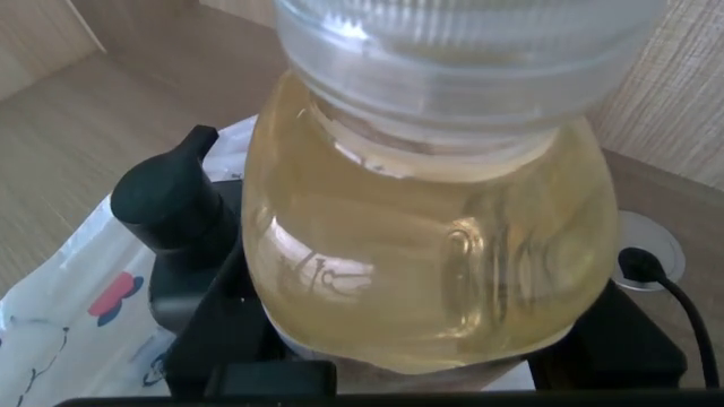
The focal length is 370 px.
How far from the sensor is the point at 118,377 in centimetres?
20.7

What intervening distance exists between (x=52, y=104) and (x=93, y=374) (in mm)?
353

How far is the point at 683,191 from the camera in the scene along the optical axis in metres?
0.263

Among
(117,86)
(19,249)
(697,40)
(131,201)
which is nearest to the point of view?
(131,201)

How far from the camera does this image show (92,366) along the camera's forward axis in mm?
202

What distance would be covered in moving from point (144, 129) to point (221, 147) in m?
0.199

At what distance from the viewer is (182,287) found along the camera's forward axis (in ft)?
0.478

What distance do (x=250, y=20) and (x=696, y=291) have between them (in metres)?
0.516

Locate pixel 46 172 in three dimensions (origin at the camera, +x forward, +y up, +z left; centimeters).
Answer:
(34.4, 2.7, 29.5)

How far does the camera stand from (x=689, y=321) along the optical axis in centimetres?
21.8

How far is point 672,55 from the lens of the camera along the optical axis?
8.57 inches

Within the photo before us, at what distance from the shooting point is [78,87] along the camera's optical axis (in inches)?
16.81

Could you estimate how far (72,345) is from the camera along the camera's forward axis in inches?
7.80

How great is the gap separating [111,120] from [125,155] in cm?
6.6

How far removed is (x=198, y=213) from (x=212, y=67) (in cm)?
35.1

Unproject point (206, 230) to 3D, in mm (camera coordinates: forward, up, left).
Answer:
(140, -11, 59)

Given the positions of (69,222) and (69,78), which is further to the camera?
(69,78)

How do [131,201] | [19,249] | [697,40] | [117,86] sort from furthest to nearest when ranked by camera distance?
1. [117,86]
2. [19,249]
3. [697,40]
4. [131,201]

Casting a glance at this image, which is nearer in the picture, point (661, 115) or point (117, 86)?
point (661, 115)

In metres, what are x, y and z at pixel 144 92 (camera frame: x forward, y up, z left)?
(0.409, 0.121, 0.242)

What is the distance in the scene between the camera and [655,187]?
0.268 metres

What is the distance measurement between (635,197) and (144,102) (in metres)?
0.466

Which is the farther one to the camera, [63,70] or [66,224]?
[63,70]
